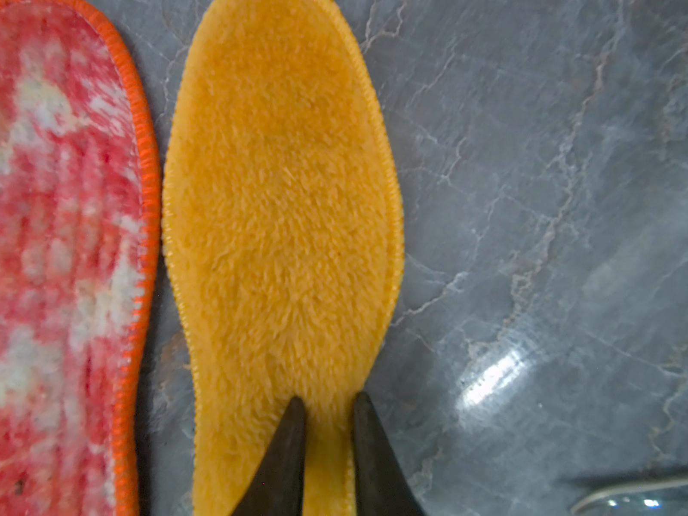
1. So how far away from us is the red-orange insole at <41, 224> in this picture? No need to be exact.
Its depth is about 0.10 meters.
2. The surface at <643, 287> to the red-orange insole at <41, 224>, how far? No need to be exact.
I get 0.20 meters.
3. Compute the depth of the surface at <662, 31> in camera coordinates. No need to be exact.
I'd estimate 0.08 meters.
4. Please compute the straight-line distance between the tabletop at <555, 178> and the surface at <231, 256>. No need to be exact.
About 0.10 meters.
